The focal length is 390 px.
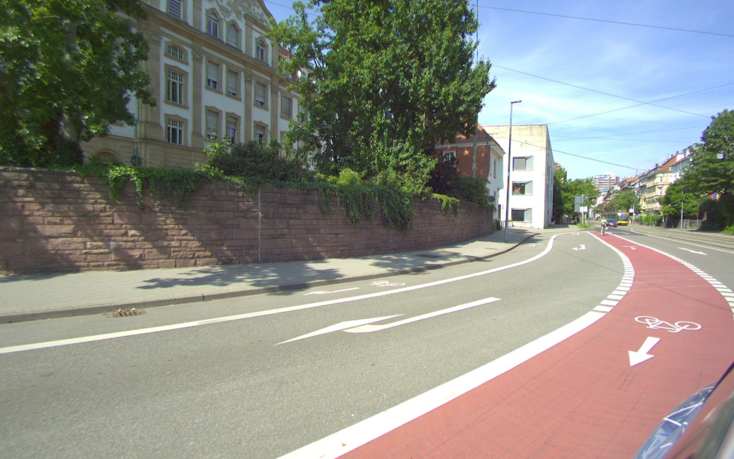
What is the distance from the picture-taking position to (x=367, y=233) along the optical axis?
14811 mm

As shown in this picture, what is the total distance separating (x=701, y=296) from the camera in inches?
316

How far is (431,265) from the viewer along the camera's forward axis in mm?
12961

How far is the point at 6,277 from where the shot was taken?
838cm

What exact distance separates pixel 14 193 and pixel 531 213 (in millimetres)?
54876

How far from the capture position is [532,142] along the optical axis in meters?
53.6

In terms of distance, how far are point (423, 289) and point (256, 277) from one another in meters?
3.97

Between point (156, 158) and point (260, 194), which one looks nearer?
point (260, 194)

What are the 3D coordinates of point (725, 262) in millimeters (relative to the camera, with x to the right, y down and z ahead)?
(13182, 1145, 14731)

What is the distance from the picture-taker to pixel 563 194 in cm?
8047

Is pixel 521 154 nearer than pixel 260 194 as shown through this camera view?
No

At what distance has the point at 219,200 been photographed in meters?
11.0

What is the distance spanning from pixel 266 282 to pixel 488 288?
16.5ft

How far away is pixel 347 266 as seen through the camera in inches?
466

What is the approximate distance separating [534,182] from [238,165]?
50022 mm

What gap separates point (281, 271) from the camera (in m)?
10.4

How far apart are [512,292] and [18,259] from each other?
438 inches

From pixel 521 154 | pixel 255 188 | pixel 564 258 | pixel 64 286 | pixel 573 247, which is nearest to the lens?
pixel 64 286

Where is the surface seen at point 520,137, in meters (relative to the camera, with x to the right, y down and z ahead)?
(21.06, -12.21, 54.36)

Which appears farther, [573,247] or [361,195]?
[573,247]

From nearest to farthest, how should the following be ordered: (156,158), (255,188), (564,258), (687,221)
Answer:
(255,188) → (564,258) → (156,158) → (687,221)

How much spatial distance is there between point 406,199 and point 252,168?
262 inches

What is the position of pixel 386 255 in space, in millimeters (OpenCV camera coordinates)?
(733, 930, 14777)
